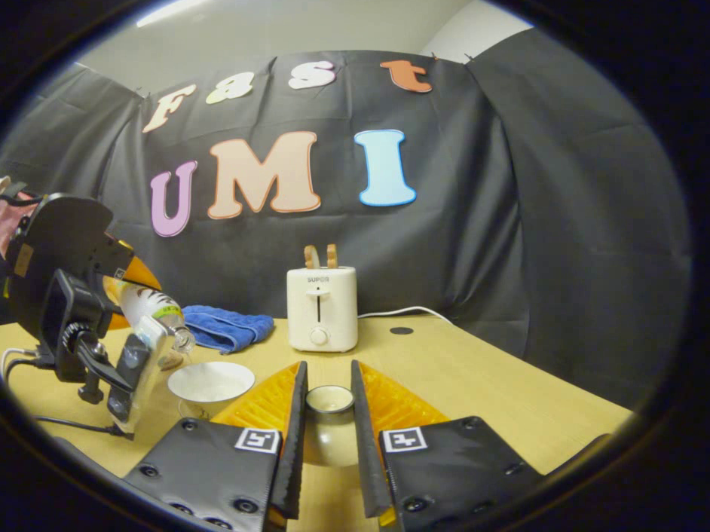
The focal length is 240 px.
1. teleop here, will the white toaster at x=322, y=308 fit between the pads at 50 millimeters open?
no
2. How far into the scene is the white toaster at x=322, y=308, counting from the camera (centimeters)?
Close to 44.6 centimeters.
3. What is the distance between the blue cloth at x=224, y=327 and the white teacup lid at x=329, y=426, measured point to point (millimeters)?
It comes to 451 millimeters.
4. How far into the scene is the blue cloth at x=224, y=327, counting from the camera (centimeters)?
47.4 centimeters or so.
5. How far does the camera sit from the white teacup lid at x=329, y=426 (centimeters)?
The camera is 9.4 centimeters from the white teacup lid at x=329, y=426.
